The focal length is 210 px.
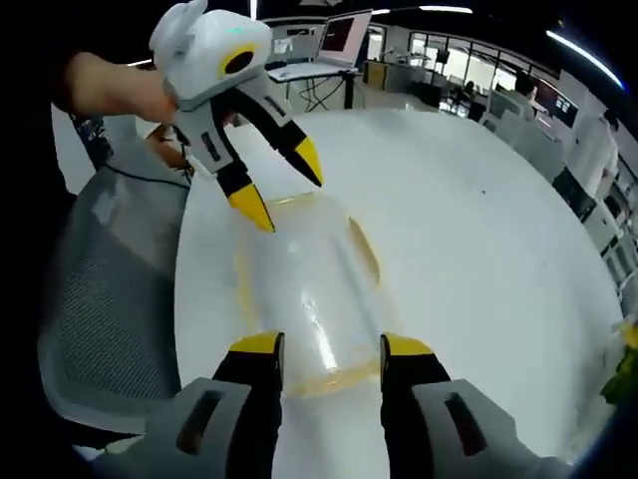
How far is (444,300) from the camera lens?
22.5 cm

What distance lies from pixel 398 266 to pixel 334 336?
0.387 feet

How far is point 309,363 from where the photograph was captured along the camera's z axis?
18.5cm

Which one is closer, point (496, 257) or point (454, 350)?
point (454, 350)

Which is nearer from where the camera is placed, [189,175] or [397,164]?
[397,164]

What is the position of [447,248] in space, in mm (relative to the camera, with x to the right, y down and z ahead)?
(176, 9, 272)

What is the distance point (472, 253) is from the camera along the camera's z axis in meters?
0.267

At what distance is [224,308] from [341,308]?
13.4 cm

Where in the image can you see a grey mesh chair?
[95, 299]

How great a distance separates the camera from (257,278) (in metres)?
0.242

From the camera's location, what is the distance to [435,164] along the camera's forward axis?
419 millimetres

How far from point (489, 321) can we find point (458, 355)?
72mm

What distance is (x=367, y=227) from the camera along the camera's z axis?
294 millimetres

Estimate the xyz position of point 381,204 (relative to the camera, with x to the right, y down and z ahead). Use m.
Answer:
(0.087, -0.062, 0.324)

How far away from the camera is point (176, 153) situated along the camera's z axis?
615 mm

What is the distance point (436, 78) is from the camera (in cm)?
301.9

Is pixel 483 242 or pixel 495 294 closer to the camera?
pixel 495 294

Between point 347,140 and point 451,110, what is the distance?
4.433 metres

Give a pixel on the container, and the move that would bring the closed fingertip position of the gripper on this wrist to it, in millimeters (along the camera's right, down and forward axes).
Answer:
(304, 299), offset (-36, 8, 100)
